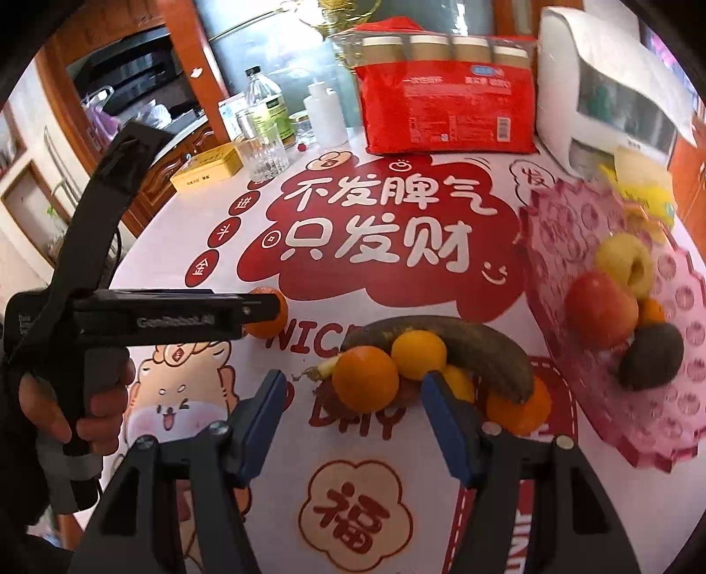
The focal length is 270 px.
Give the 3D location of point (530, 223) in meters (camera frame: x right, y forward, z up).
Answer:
(0.133, 0.165, 0.061)

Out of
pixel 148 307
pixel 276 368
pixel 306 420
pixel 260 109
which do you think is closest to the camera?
pixel 148 307

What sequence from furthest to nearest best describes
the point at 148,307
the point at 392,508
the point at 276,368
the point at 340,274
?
the point at 340,274
the point at 276,368
the point at 392,508
the point at 148,307

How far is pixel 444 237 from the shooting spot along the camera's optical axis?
0.263m

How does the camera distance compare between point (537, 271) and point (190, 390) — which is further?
point (190, 390)

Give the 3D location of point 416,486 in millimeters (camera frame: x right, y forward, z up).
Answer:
(42, 149, -123)

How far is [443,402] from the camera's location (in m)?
0.091

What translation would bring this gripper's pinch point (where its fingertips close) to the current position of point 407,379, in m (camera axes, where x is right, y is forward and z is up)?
(0.033, 0.034, -0.011)

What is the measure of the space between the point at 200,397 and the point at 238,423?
0.584 feet

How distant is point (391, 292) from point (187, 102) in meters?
2.129

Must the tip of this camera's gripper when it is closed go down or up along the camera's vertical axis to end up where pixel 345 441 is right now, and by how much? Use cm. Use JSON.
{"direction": "down", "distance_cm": 6.2}

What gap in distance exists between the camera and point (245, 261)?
0.302 m

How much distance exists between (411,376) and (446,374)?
2.4 cm

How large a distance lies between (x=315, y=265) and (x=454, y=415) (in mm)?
219

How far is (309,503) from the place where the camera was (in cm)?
15.3

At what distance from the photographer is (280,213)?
34.3 cm

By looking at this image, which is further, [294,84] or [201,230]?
[294,84]

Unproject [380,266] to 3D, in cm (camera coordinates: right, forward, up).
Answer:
(2.6, 25.8, 3.7)

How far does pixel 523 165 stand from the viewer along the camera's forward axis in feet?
1.050

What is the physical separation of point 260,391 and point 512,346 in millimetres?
137

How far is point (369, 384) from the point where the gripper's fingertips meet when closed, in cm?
1.8

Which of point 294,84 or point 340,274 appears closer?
point 340,274

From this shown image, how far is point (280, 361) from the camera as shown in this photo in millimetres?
222

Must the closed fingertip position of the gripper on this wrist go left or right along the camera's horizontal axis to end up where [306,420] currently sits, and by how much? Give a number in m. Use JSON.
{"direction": "left", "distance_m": 0.037}

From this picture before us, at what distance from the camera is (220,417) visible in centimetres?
20.1

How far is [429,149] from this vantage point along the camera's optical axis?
1.157ft

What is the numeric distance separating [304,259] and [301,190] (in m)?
0.146
